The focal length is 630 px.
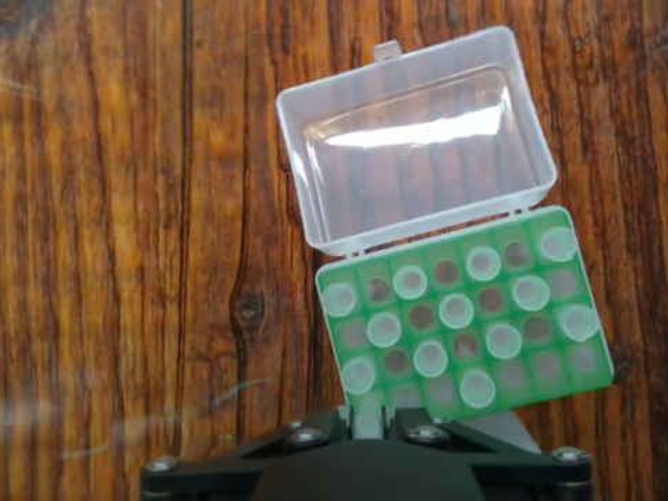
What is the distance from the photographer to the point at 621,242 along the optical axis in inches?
15.96

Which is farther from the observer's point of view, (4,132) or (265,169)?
(4,132)

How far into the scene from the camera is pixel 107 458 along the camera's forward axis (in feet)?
1.517

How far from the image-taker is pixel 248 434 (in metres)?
0.444

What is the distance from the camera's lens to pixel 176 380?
17.90 inches

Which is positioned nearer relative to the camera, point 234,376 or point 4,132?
point 234,376

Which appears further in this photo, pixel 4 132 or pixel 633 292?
pixel 4 132

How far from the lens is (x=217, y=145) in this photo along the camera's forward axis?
45.1cm

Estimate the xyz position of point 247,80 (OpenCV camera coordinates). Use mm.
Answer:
(-61, -120, 448)

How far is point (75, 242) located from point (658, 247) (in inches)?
15.88

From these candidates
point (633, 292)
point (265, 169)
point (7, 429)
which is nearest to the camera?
point (633, 292)

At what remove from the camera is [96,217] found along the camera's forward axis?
464 mm

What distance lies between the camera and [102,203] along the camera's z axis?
46.4 centimetres

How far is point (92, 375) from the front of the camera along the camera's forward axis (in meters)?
0.465

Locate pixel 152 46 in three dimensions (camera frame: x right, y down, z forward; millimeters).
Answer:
(-129, -145, 459)

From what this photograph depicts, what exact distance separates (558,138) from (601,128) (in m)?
0.029

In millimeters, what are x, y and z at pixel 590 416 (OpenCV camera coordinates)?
(170, 110, 408)

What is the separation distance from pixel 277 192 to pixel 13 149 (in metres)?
0.199

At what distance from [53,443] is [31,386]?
0.044m

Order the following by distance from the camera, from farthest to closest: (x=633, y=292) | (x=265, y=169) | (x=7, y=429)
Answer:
(x=7, y=429)
(x=265, y=169)
(x=633, y=292)

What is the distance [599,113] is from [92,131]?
354 millimetres

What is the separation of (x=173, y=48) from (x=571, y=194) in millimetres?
296

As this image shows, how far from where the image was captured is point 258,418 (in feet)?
1.453
